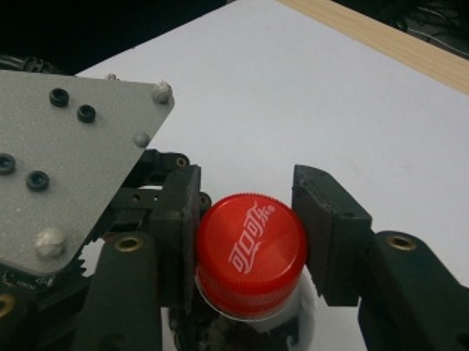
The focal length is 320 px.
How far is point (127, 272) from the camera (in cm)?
7.2
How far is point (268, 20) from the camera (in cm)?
49.0
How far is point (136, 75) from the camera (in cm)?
43.0
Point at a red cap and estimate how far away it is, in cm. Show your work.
Pixel: (249, 255)
Edges: (197, 257), (305, 257)
Size in pixels = 305 - 197 = 108 px
True size ≈ 3.3 cm
Depth = focal length · true size / size in pixels = 320 · 3.3 / 108 = 9.8 cm
